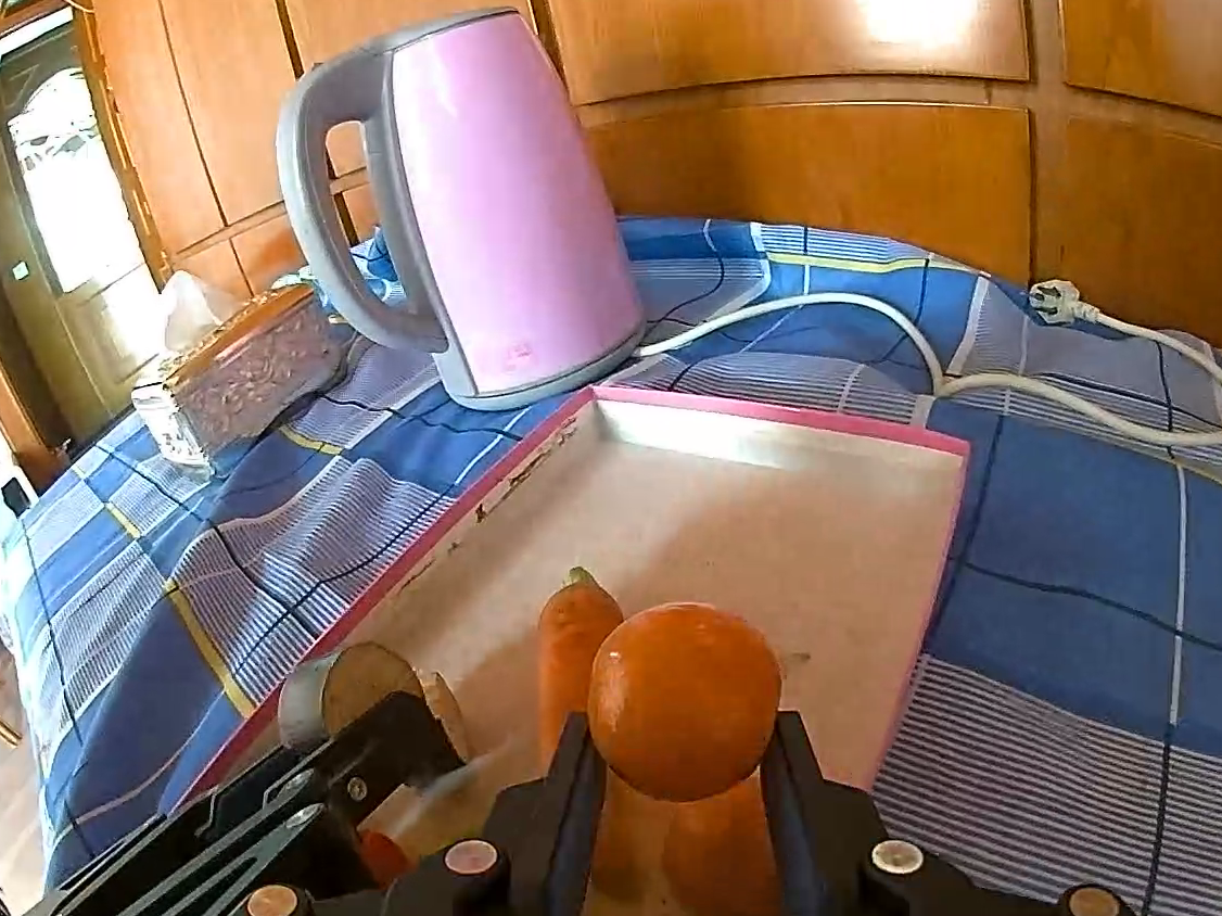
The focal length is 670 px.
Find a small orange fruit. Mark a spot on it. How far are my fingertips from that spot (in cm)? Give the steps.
Where the fingertips would meet: pixel (687, 733), depth ~ 12.9 cm
Small orange fruit: pixel (686, 683), depth ~ 10.2 cm
Ahead = object depth - fingertip depth = 10.2 - 12.9 = -2.7 cm
Right of the fingertips ~ 0.0 cm
Down from the fingertips ~ -1.6 cm
Total distance = sqrt(ahead**2 + right**2 + down**2) = sqrt((-2.7)**2 + 0.0**2 + (-1.6)**2) = 3.1 cm
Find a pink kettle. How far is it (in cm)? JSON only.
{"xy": [499, 227], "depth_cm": 32.2}
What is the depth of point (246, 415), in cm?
44.2
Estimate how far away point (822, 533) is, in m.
0.258
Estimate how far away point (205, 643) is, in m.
0.273
